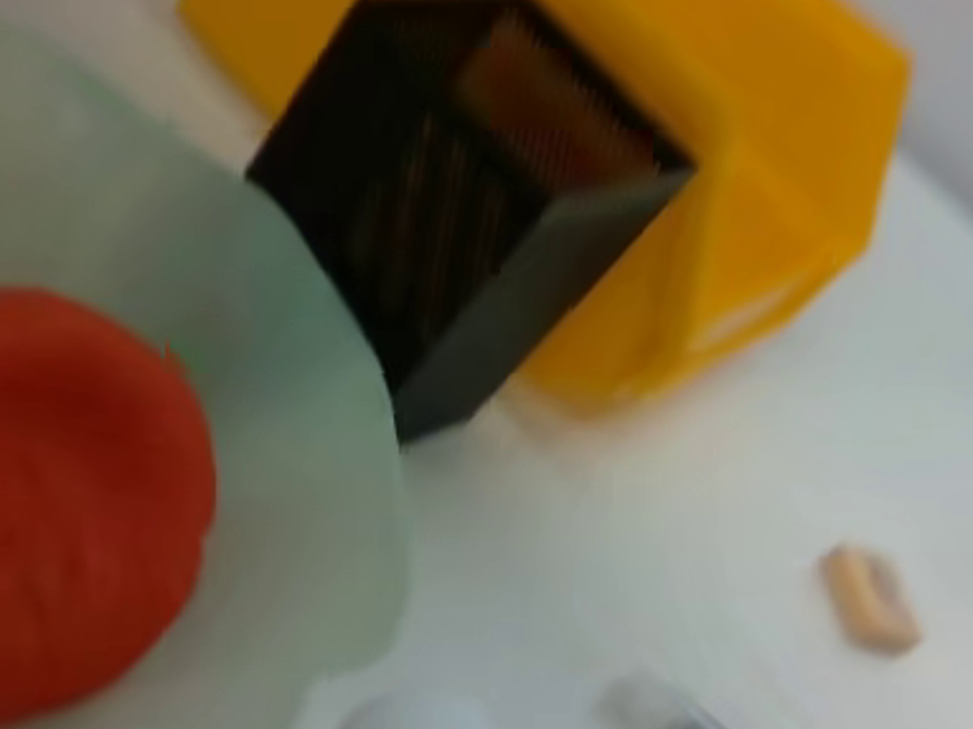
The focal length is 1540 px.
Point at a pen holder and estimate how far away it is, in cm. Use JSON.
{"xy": [471, 204], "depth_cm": 36.4}
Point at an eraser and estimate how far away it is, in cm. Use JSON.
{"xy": [867, 598], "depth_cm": 49.6}
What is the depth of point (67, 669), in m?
0.30
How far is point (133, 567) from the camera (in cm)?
30.1
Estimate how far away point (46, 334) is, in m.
0.29
